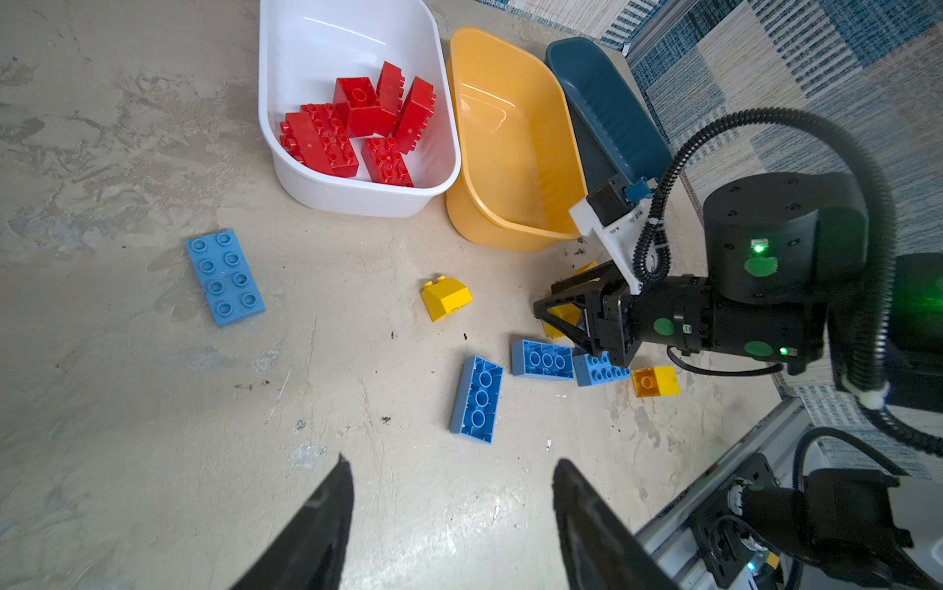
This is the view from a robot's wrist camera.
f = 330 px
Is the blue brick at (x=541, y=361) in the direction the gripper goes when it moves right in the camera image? yes
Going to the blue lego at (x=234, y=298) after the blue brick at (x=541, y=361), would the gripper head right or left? left
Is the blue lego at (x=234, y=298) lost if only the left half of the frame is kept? no
